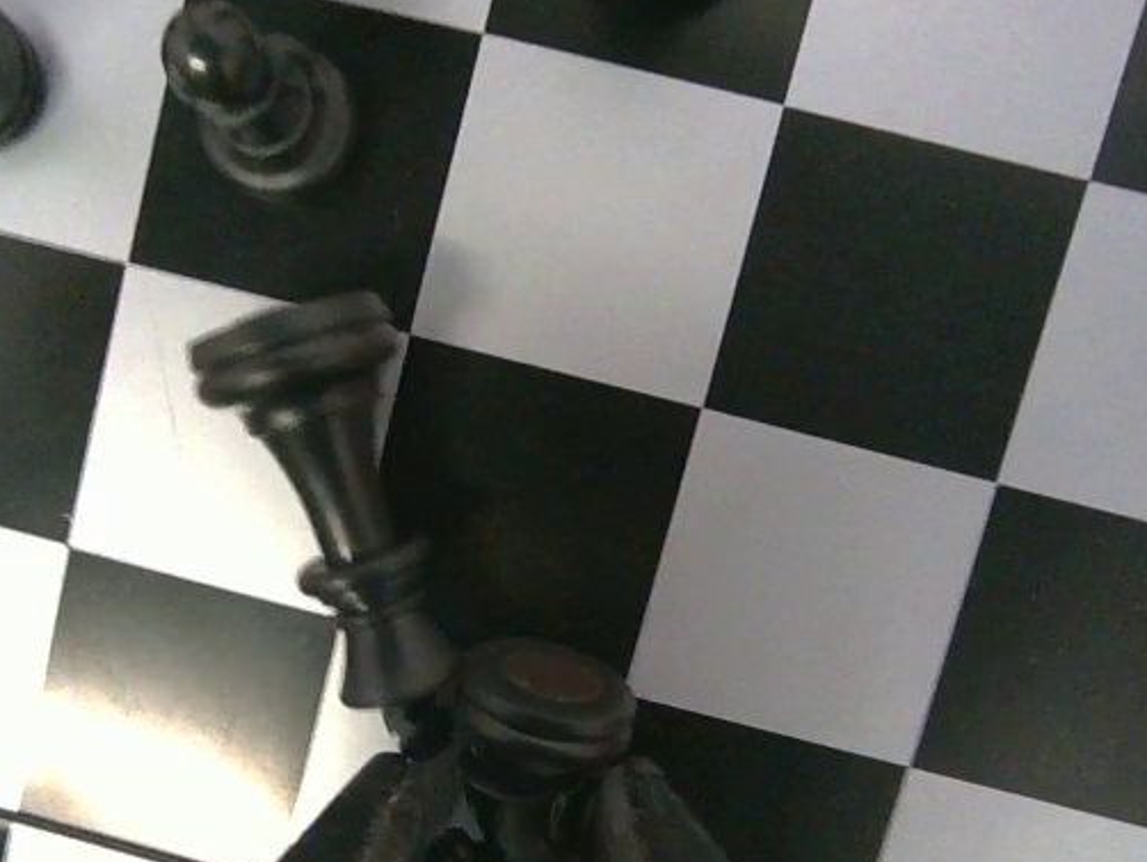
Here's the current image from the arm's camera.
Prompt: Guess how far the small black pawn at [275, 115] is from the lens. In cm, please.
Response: Maybe 8.4 cm.

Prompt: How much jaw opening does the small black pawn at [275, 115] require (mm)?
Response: It measures about 14 mm.

